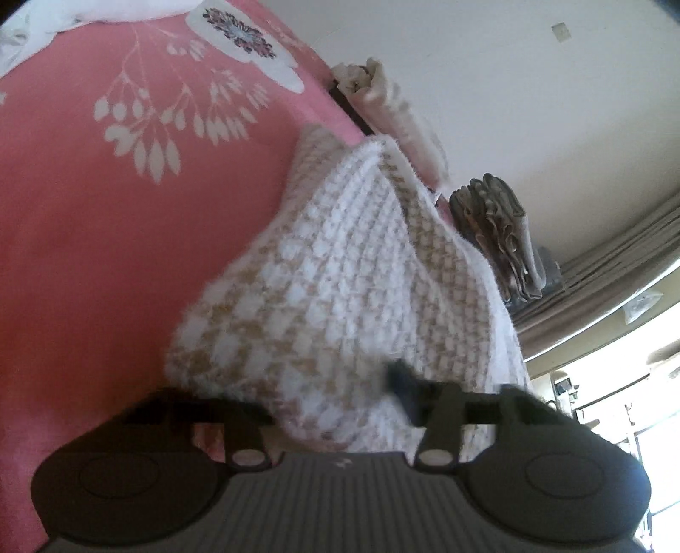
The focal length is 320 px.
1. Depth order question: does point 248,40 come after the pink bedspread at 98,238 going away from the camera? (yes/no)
Yes.
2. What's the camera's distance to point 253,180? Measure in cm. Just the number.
20.1
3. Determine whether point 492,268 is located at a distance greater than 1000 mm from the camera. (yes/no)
No.
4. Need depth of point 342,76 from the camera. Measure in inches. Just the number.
18.1
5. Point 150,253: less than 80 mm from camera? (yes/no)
No.
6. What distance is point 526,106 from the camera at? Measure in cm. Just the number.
111.2
